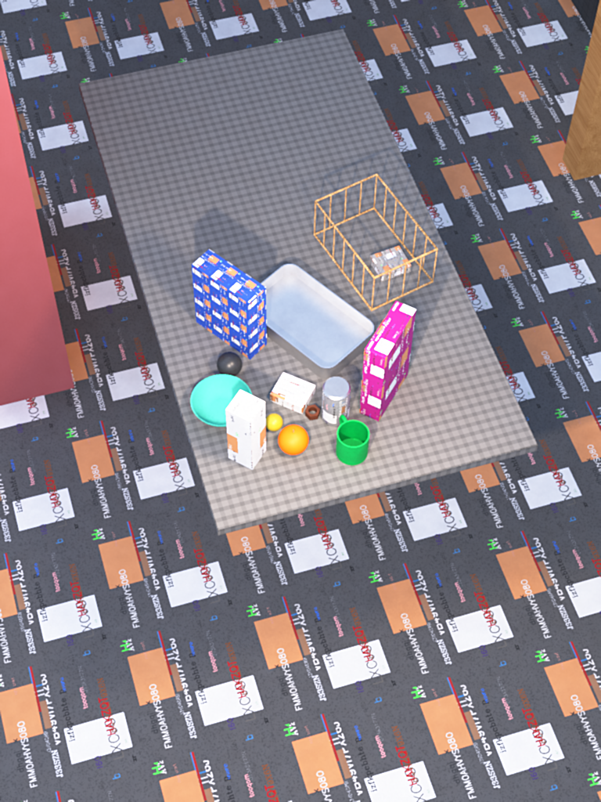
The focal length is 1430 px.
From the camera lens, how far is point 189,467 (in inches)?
173.03

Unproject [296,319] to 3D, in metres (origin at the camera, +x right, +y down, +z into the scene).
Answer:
(-0.011, -0.204, 3.608)

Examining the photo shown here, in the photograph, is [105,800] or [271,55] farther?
[271,55]

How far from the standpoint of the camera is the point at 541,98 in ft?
17.32

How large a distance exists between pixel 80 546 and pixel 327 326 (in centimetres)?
114.5

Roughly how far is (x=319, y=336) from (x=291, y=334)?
71mm

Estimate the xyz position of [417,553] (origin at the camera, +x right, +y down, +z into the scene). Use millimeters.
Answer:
(347, 451, 4240)

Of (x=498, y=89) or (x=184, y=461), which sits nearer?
(x=184, y=461)

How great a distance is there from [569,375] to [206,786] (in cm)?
174.9

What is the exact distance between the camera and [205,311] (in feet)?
11.58

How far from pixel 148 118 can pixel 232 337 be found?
0.83 metres

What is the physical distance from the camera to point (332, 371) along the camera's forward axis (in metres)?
3.50

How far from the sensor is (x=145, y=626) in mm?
4102

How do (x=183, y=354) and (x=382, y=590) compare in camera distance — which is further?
(x=382, y=590)

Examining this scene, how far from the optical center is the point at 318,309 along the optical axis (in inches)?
142.78

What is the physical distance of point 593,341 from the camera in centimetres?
467.2

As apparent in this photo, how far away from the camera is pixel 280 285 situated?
12.035 feet
